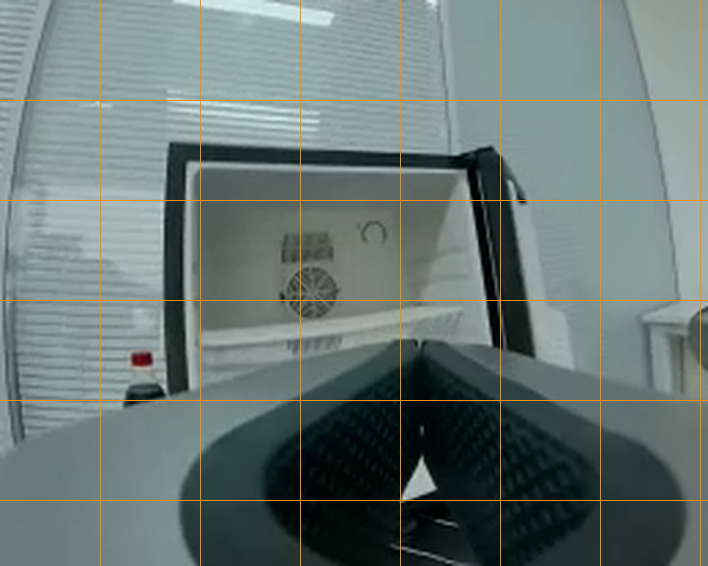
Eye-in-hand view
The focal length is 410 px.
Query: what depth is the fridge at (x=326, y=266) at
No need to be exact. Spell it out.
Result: Seventy-four centimetres.
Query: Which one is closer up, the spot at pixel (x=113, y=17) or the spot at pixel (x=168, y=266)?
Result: The spot at pixel (x=168, y=266).
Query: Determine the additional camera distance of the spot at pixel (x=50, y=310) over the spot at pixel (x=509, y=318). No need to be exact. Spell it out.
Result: Thirty-one centimetres.
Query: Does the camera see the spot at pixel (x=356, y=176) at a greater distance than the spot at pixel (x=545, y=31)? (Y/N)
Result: N.
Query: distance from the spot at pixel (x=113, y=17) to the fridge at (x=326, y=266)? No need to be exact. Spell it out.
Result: Eighty-three centimetres.
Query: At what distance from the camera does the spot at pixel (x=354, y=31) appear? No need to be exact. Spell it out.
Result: One hundred two centimetres.
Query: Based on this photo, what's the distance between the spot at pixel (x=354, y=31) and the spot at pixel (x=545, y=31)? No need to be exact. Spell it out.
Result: Eighty-one centimetres.
